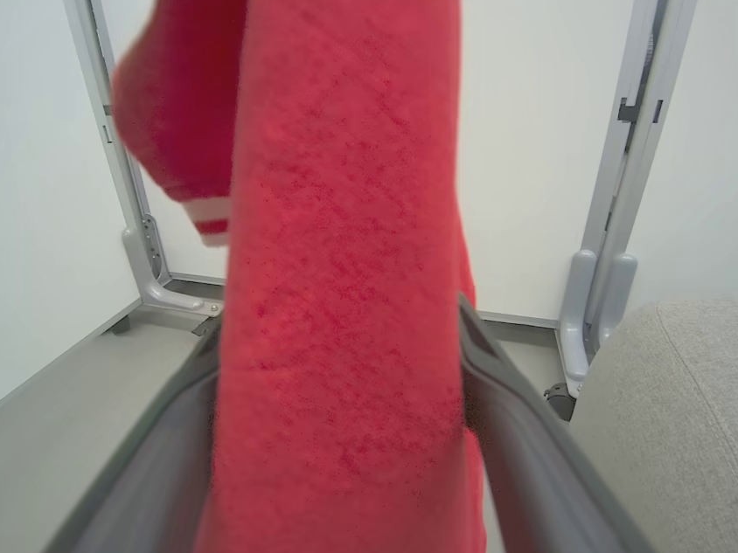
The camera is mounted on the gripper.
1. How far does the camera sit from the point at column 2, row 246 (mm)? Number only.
640
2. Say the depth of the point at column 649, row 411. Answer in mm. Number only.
393
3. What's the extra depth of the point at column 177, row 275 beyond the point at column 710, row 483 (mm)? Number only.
770
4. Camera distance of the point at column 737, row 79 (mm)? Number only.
638
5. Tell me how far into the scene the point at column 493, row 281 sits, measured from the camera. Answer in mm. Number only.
884
